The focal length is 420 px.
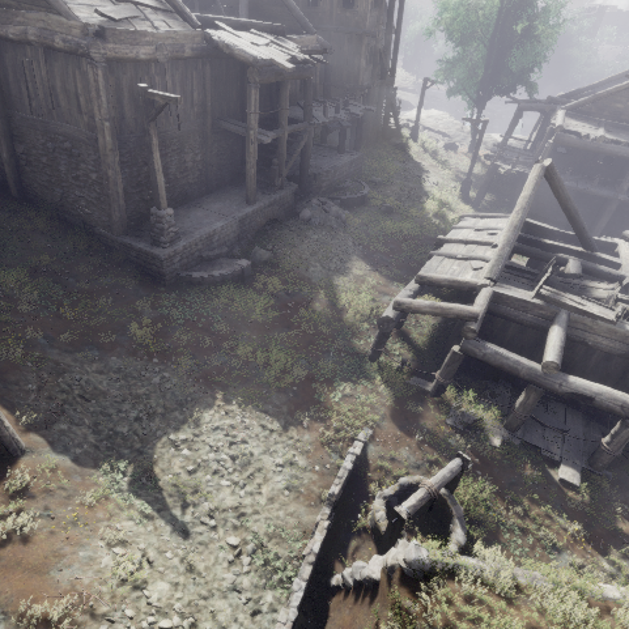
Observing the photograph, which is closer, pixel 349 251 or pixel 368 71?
pixel 349 251

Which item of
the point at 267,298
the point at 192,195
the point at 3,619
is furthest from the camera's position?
the point at 192,195

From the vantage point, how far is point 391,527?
8.11m

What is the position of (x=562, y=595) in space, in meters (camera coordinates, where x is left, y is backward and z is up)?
(-3.53, -5.94, -4.01)

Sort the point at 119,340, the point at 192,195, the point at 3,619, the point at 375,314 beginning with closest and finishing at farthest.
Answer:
1. the point at 3,619
2. the point at 119,340
3. the point at 375,314
4. the point at 192,195

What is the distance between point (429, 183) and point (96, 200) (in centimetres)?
2172

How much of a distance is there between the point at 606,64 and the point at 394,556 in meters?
79.9

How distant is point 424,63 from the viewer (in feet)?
264

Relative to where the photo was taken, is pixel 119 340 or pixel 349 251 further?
pixel 349 251

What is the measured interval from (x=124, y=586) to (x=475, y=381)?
11329 mm

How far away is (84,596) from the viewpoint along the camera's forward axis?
5.78m

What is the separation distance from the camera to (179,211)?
55.3 ft

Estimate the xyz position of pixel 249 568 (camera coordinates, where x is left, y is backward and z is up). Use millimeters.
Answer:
(1297, -8049, -5002)

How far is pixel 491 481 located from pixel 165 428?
27.5 ft

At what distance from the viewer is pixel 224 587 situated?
7.51 meters

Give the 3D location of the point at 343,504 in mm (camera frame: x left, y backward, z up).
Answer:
(-661, -9708, -4463)

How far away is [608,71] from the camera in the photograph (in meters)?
62.0

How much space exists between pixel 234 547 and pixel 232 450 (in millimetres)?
2397

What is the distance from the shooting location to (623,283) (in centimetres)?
1563

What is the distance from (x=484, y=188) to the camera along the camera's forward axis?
26.9 meters

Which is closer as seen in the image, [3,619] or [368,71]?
[3,619]

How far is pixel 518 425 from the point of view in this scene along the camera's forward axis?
1226cm

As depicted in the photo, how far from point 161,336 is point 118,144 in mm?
6533
